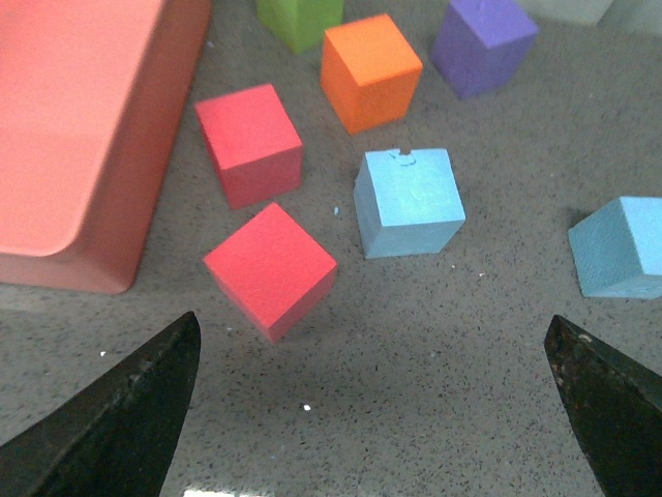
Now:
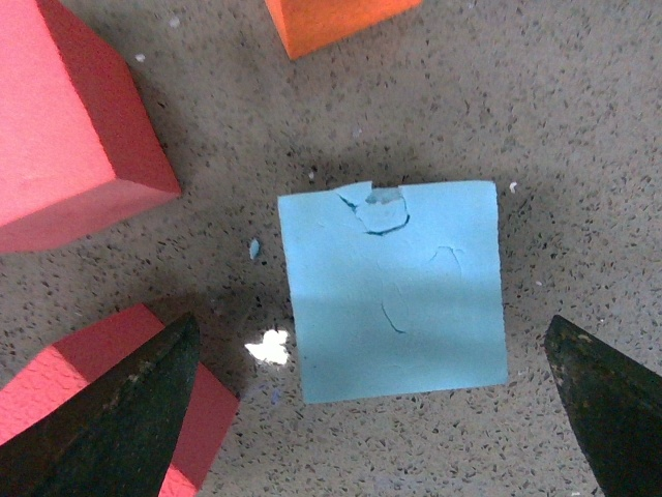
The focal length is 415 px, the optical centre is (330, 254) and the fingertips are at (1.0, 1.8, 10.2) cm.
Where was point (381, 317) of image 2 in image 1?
[409, 194]
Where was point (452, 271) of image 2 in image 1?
[435, 178]
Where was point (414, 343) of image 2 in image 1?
[423, 204]
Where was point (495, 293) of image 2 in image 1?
[453, 186]
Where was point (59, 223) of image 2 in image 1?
[262, 176]
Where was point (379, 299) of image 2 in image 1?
[407, 188]
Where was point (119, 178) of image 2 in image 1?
[302, 149]
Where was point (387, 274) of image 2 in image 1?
[409, 179]
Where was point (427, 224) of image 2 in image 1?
[423, 163]
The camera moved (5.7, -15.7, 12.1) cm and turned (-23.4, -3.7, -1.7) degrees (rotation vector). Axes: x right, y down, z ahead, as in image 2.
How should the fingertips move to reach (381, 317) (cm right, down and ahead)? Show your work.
Match in image 1: (409, 194)
Lens distortion: small
With the camera's turn undone = (409, 194) rotated by (23.4, 3.7, 1.7) degrees = (458, -1)
Disparity in y = -1 - 317 = -318 px
Pixels from centre = -1 - 254 = -255 px
Depth = (focal length * move down - pixels from centre * move ahead) / disparity = (415 * (-15.7) - (-255) * 12.1) / (-318) = (-6515.5 - (-3085.5)) / (-318) = -3430 / (-318) = 10.8 cm
Right of the camera = (x - centre x) * depth / focal length = (381 - 330) * 10.8 / 415 = 1.3 cm
Down from the camera = (y - centre y) * depth / focal length = (317 - 254) * 10.8 / 415 = 1.6 cm
Offset = (right, down, depth) - fingertips = (1.3, 1.6, 10.8) - (1.0, 1.8, 10.2) = (0.3, -0.2, 0.6) cm
Between the fingers? maybe
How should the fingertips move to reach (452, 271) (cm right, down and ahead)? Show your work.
Match in image 1: (435, 178)
Lens distortion: small
With the camera's turn undone = (435, 178) rotated by (23.4, 3.7, 1.7) degrees = (492, -23)
Disparity in y = -23 - 271 = -294 px
Pixels from centre = -23 - 254 = -277 px
Depth = (focal length * move down - pixels from centre * move ahead) / disparity = (415 * (-15.7) - (-277) * 12.1) / (-294) = (-6515.5 - (-3351.7)) / (-294) = -3163.8 / (-294) = 10.8 cm
Right of the camera = (x - centre x) * depth / focal length = (452 - 330) * 10.8 / 415 = 3.2 cm
Down from the camera = (y - centre y) * depth / focal length = (271 - 254) * 10.8 / 415 = 0.4 cm
Offset = (right, down, depth) - fingertips = (3.2, 0.4, 10.8) - (1.0, 1.8, 10.2) = (2.2, -1.4, 0.6) cm
Between the fingers? maybe
